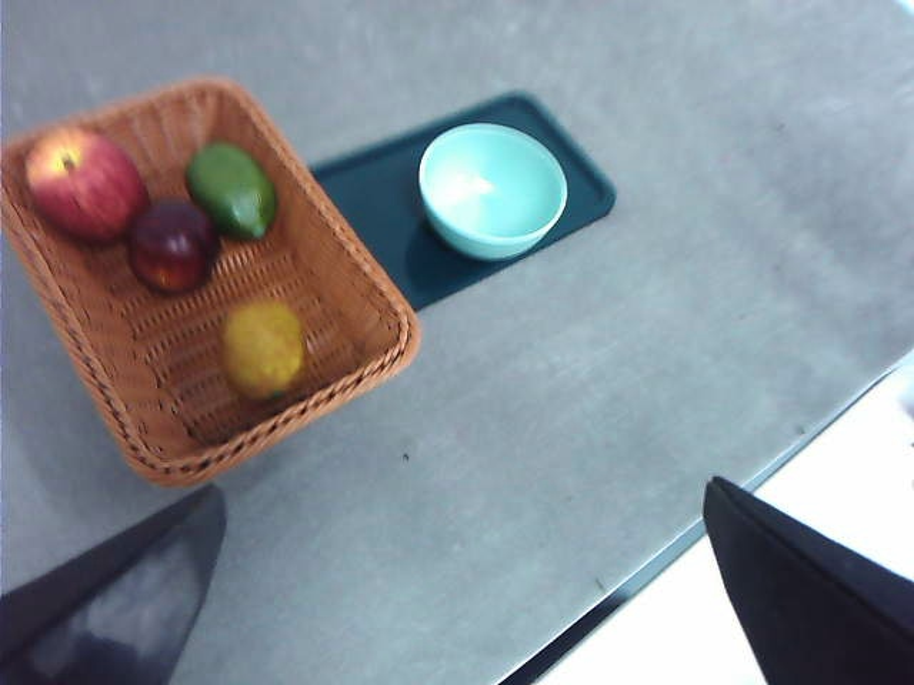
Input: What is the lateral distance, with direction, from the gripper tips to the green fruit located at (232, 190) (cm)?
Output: 17.0 centimeters left, approximately.
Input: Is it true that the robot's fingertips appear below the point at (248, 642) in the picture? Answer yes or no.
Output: No.
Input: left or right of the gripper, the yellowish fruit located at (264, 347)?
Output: It's left for the yellowish fruit located at (264, 347).
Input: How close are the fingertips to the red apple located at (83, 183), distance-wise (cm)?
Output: It measures 42.2 centimeters.
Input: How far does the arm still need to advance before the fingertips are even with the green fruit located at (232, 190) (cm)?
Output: 37.0 centimeters.
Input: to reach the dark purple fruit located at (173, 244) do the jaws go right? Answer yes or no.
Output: no
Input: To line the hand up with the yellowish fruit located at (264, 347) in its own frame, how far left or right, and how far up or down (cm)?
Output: It's 13.2 centimeters left and 7.8 centimeters down in the gripper's frame.
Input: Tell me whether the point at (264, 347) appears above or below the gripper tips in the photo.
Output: In the photo, the point at (264, 347) is above the gripper tips.
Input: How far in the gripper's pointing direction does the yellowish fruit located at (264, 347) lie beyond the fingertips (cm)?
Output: Roughly 28.6 centimeters ahead of the tips.
